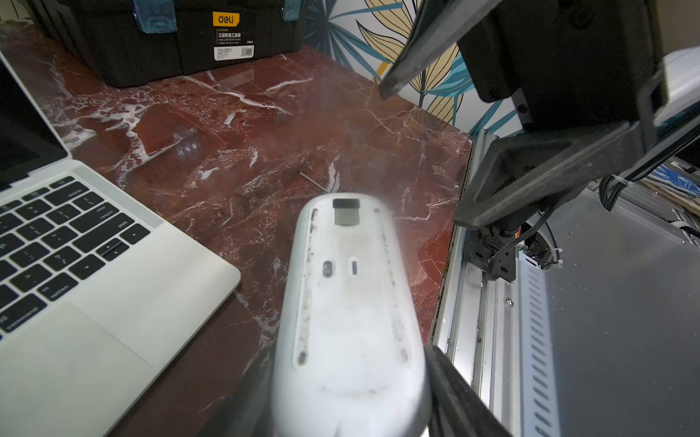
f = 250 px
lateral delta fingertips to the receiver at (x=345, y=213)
0.002 meters left
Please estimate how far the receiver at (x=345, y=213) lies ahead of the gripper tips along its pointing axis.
0.053 meters
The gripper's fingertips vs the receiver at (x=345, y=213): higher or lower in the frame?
lower
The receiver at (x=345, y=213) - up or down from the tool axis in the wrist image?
up
